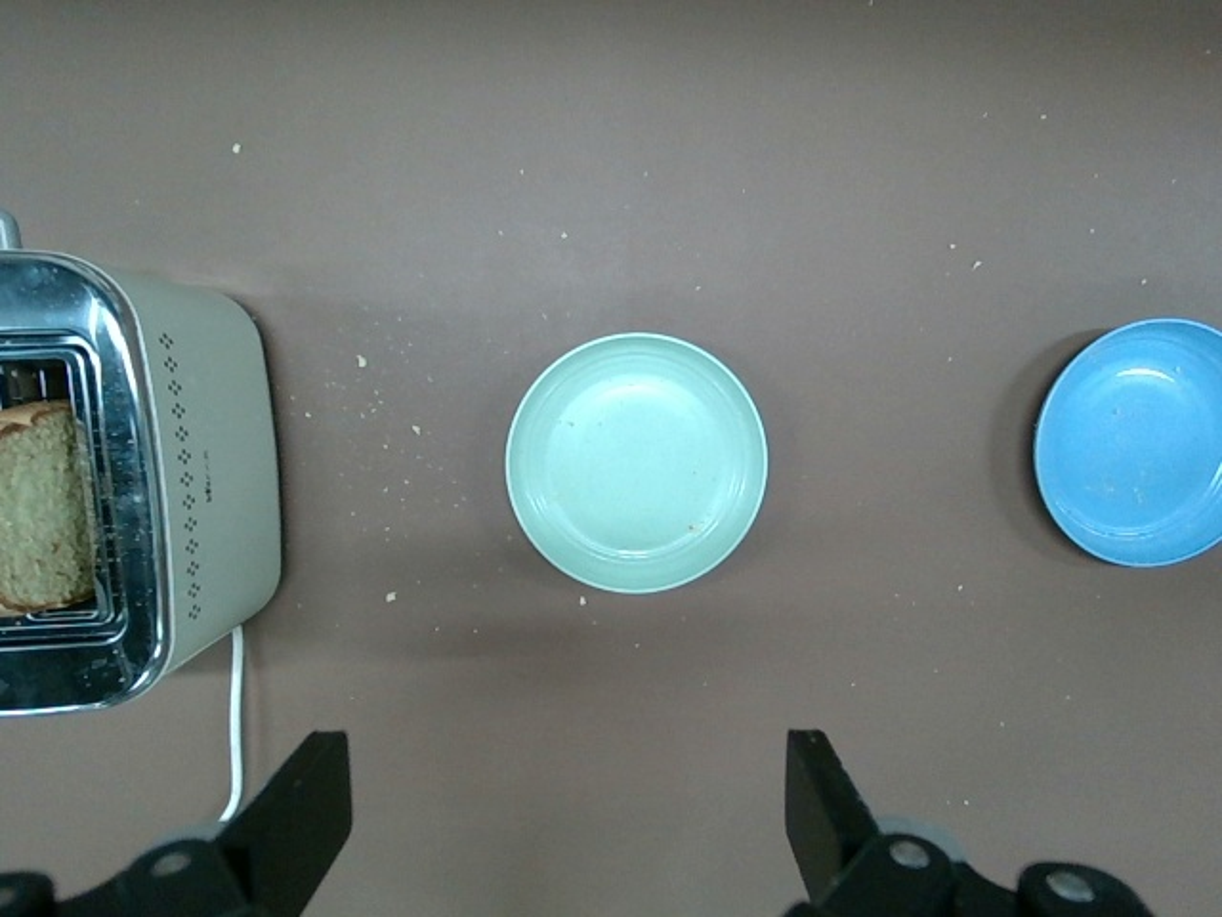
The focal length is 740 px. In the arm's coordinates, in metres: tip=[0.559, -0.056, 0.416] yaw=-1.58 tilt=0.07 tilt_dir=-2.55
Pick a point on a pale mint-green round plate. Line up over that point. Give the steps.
Pale mint-green round plate: at (638, 447)
Where the gripper would land: (584, 471)
Gap right in the image ≈ 0.043 m
Gap up in the image ≈ 0.017 m
Image right, in the arm's axes = (cos(yaw), sin(yaw)) = (cos(-1.58), sin(-1.58)) = (-0.009, -1.000)
Image up, in the arm's axes = (-sin(yaw), cos(yaw)) = (1.000, -0.009)
Move = gap right · image right + gap up · image up = 0.043 · (-0.009, -1.000) + 0.017 · (1.000, -0.009) = (0.017, -0.043) m
Target = tip + move = (0.559, -0.056) + (0.017, -0.043) = (0.576, -0.099) m
Length of the move = √(0.017² + (-0.043)²) = 0.046 m
Lined up already (within 0.02 m)? 0.046 ≥ 0.02, so no
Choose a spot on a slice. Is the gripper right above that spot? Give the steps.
Slice: at (44, 478)
Where the gripper would land: (584, 471)
Gap right in the image ≈ -0.275 m
Gap up in the image ≈ 0.032 m
Image right, in the arm's axes = (cos(yaw), sin(yaw)) = (cos(-1.58), sin(-1.58)) = (-0.009, -1.000)
Image up, in the arm's axes = (-sin(yaw), cos(yaw)) = (1.000, -0.009)
Move = gap right · image right + gap up · image up = -0.275 · (-0.009, -1.000) + 0.032 · (1.000, -0.009) = (0.034, 0.275) m
Target = tip + move = (0.559, -0.056) + (0.034, 0.275) = (0.593, 0.219) m
Length of the move = √(0.034² + 0.275²) = 0.277 m
Lined up (within 0.02 m)? 0.277 ≥ 0.02, so no
